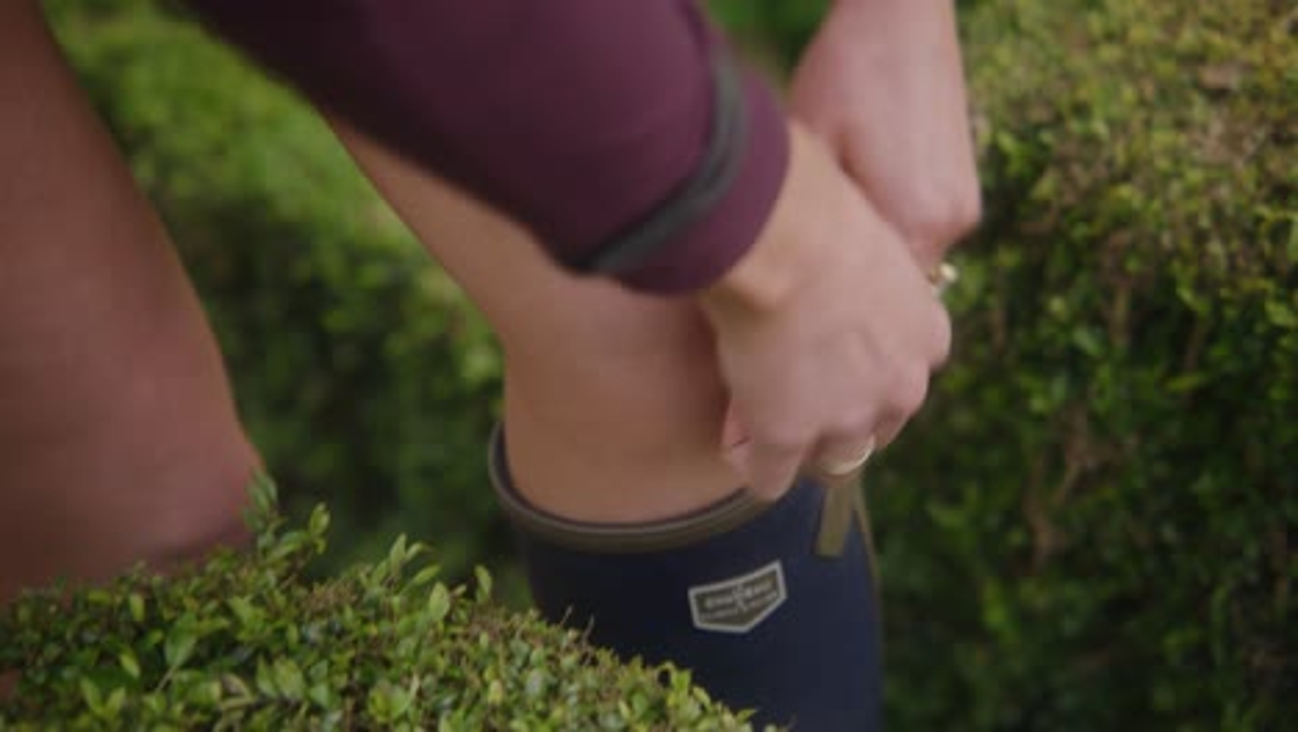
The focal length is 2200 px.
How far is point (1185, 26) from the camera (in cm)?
128.3
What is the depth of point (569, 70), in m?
0.78
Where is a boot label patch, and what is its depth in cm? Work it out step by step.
Position in the image: (739, 600)
Edges: (694, 616), (783, 583)
Apparent size = √((783 - 694)² + (616 - 583)²) = 95 px
Physical size ≈ 4.7 cm
Distance from the camera = focal length · physical size / apparent size = 2200 · 4.7 / 95 = 108.8 cm
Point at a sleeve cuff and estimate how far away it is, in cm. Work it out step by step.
Position in the image: (728, 209)
Edges: (669, 292), (783, 115)
Apparent size = √((783 - 669)² + (292 - 115)²) = 211 px
Physical size ≈ 7.8 cm
Distance from the camera = focal length · physical size / apparent size = 2200 · 7.8 / 211 = 81.3 cm
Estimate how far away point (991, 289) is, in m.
1.31
